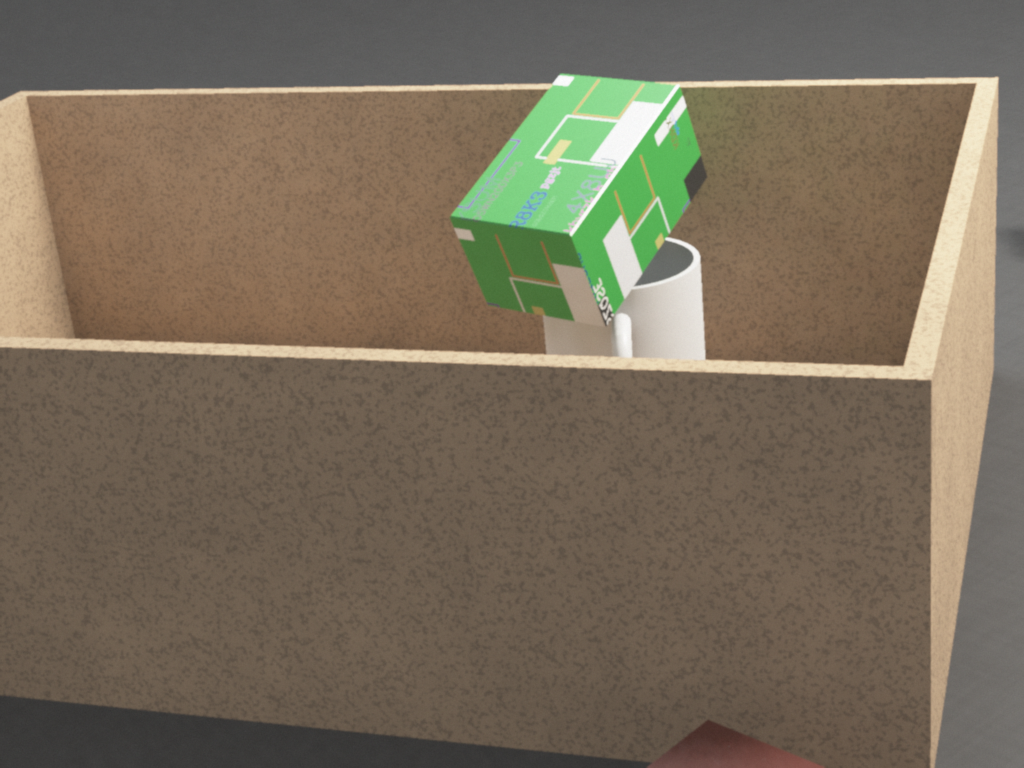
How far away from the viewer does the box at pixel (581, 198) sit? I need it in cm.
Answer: 87.9
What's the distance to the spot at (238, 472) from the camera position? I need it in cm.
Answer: 71.3
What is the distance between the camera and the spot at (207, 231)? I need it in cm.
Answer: 112.9
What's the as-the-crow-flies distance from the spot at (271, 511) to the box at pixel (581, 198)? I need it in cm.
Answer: 25.2
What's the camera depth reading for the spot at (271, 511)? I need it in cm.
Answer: 71.6
